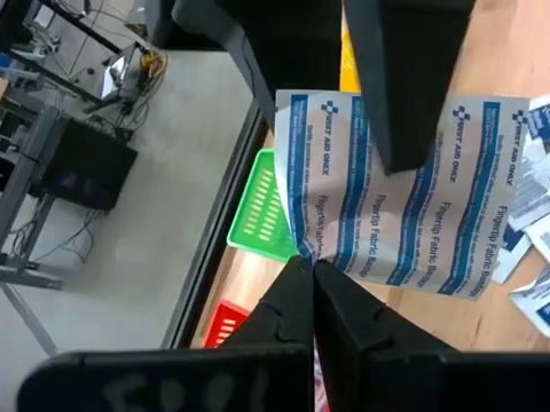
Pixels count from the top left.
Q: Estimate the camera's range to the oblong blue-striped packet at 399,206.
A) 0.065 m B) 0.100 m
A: B
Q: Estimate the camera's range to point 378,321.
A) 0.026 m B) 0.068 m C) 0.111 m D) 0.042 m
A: B
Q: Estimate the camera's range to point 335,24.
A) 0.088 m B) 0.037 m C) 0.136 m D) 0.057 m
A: C
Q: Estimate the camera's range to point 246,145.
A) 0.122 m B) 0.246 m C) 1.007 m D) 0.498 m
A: D
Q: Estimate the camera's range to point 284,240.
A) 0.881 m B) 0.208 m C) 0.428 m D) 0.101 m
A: C
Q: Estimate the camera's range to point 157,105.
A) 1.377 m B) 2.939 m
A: B
